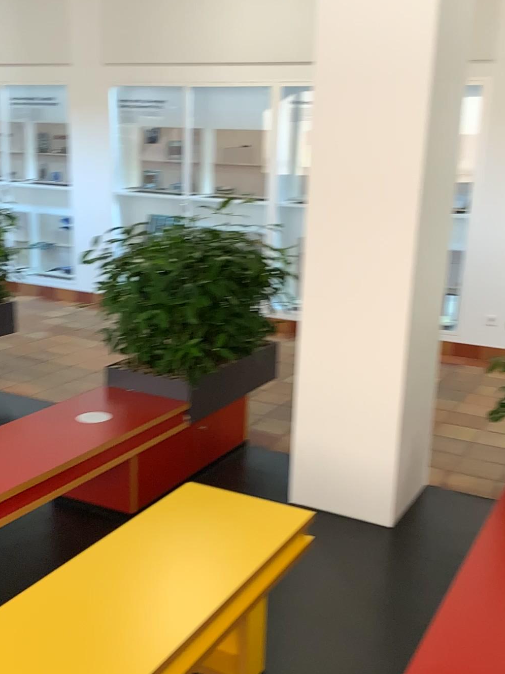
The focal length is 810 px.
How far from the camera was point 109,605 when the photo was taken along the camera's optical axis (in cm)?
212

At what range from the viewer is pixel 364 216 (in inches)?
133

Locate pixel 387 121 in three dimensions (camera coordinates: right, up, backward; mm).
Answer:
(538, 857, -3246)

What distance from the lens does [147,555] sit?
2.38 m

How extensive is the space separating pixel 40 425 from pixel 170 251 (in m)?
1.03

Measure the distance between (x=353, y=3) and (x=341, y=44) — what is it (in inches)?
6.3

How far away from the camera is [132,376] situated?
13.2 ft

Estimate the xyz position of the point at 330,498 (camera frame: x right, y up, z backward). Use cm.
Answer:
(36, -74, -371)

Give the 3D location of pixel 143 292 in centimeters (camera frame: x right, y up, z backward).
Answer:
(-51, 21, -380)

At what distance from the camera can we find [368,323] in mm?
3441

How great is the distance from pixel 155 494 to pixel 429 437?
182cm

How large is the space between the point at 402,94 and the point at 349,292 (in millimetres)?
824

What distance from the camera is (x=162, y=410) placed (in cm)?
379

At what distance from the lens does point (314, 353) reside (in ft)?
11.9

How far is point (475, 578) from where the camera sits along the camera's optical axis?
233cm

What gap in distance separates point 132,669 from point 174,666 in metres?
0.18

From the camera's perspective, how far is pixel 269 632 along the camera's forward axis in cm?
279

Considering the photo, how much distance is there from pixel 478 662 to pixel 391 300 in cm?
172
